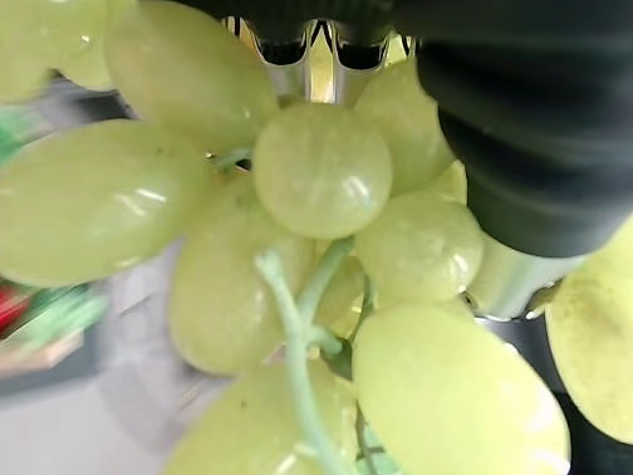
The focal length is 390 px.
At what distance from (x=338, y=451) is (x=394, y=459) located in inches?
0.53

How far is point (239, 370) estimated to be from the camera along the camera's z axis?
84 mm

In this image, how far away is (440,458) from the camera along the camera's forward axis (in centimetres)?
6.9

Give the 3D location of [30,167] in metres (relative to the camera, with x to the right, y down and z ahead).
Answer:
(-0.054, -0.013, 0.081)

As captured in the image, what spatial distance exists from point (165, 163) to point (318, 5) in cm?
4.3

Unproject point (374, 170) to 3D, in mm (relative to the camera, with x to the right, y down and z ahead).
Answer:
(11, -13, 76)

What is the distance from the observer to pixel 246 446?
7.5 cm

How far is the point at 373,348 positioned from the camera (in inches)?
3.31

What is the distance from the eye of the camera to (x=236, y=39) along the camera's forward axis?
9.2cm

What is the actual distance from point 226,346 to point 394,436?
0.126ft

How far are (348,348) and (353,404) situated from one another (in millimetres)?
12

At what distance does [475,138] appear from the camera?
0.069m

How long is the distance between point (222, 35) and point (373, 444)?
9.1cm

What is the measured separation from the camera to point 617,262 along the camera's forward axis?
98 mm

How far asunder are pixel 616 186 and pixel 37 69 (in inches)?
6.14

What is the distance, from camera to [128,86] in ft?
0.306

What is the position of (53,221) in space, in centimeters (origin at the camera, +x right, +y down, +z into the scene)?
(-4.7, -0.3, 7.5)

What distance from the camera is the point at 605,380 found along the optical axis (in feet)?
0.321
